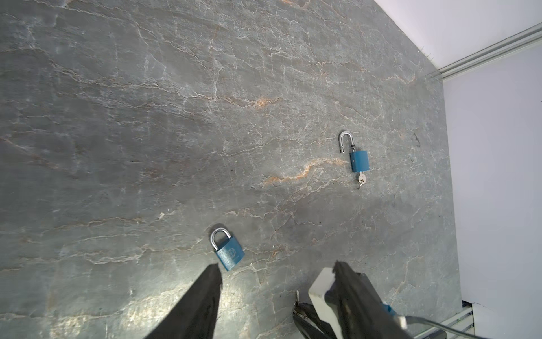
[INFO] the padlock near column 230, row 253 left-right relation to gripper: left
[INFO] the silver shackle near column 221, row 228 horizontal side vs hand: left
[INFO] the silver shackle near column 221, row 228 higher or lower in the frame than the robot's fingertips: higher
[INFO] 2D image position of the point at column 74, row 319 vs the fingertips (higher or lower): lower
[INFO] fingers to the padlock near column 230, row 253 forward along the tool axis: 3.3 in
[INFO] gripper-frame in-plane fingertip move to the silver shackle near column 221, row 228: left: 2.3 in, down: 2.6 in
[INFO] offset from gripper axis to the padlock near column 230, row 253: left: 1.8 in, down: 3.3 in
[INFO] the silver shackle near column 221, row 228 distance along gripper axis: 3.9 in
